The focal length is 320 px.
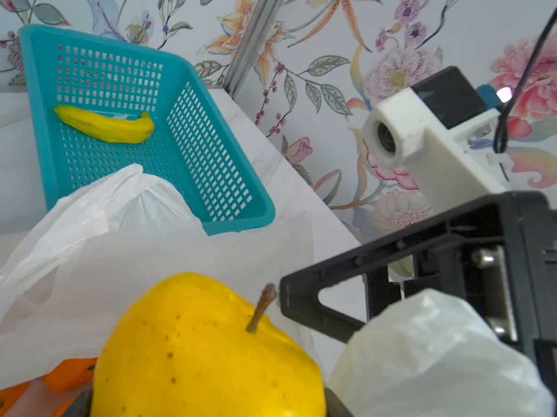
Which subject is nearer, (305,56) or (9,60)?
(9,60)

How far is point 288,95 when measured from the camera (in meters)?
0.788

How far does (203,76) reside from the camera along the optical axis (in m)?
0.788

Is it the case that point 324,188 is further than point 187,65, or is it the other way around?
point 324,188

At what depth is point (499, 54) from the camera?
0.581m

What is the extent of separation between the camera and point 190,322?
0.252 ft

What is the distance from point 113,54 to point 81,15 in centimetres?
10.9

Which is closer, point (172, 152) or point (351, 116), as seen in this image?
point (172, 152)

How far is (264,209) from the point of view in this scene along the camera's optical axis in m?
0.413

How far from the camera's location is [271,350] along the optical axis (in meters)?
0.082

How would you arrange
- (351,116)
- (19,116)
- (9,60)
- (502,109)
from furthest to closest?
(351,116)
(9,60)
(19,116)
(502,109)

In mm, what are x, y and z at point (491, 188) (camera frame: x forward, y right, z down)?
(171, 93, -7)

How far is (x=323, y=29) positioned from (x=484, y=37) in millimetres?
274

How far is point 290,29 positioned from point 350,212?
0.403 metres

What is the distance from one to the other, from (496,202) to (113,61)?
0.526m

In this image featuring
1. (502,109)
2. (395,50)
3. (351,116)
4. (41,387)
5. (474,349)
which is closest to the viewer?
(474,349)

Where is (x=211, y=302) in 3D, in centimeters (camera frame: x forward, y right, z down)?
(8.5, -1.9, 2.4)

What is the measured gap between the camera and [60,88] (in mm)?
439

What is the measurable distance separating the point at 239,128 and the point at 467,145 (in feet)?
1.858

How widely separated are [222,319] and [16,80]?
24.22 inches

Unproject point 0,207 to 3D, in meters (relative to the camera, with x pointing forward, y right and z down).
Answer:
(0.312, -0.325, -0.002)

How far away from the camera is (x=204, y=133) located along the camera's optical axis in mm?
499

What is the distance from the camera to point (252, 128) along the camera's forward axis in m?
0.748
